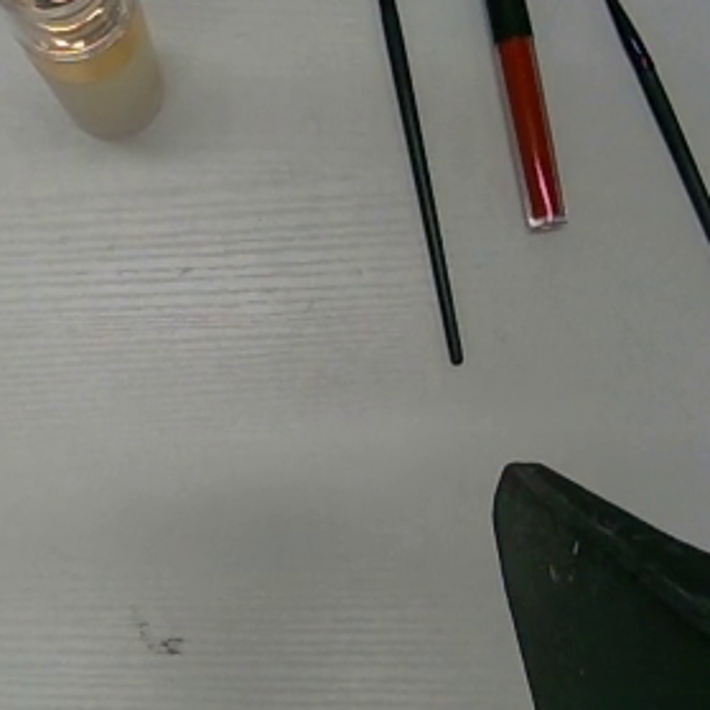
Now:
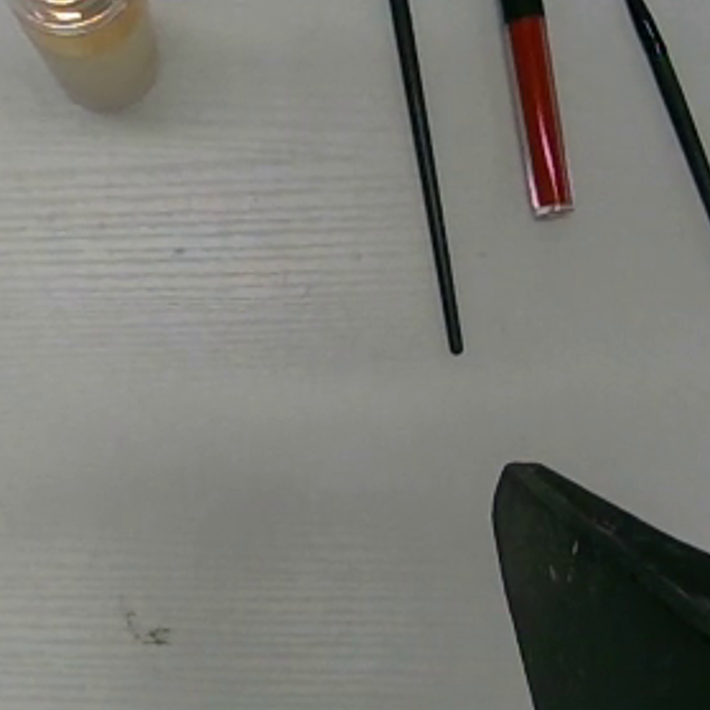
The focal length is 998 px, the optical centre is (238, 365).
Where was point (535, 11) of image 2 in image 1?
[524, 31]
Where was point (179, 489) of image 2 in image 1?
[188, 501]
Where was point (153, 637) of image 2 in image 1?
[166, 647]
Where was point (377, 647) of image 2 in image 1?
[386, 655]
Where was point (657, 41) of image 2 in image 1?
[645, 58]
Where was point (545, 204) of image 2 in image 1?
[539, 217]
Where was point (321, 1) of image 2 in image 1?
[317, 28]
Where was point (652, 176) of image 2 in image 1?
[644, 188]
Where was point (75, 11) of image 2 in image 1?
[76, 38]
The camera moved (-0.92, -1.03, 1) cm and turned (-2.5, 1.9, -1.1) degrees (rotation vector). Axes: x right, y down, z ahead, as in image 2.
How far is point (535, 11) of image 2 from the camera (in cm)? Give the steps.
Match in image 1: (524, 31)
Lens distortion: small
With the camera's turn undone = (524, 31) rotated by (2.5, -1.9, 1.1) degrees = (499, -10)
Disparity in x = 499 - 535 = -36 px
Pixels from centre = 499 - 238 = 261 px
Depth = (focal length · move right - pixels from centre · move ahead) / disparity = (998 · (-0.92) - 261 · 1) / (-36) = (-918.16 - 261) / (-36) = -1179.16 / (-36) = 32.8 cm
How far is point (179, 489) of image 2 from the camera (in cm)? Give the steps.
Match in image 1: (188, 501)
Lens distortion: small
With the camera's turn undone = (188, 501) rotated by (2.5, -1.9, 1.1) degrees = (153, 456)
Disparity in y = 456 - 489 = -33 px
Pixels from centre = 456 - 365 = 91 px
Depth = (focal length · move down - pixels from centre · move ahead) / disparity = (998 · (-1.03) - 91 · 1) / (-33) = (-1027.94 - 91) / (-33) = -1118.94 / (-33) = 33.9 cm
